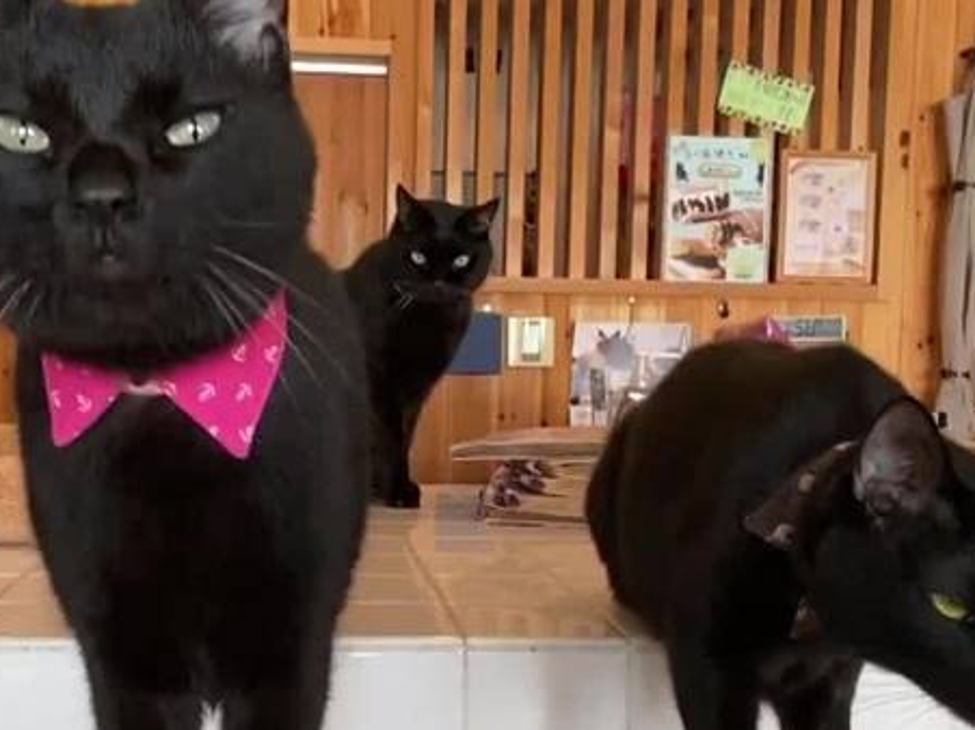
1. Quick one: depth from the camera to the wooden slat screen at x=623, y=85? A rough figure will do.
about 12 ft
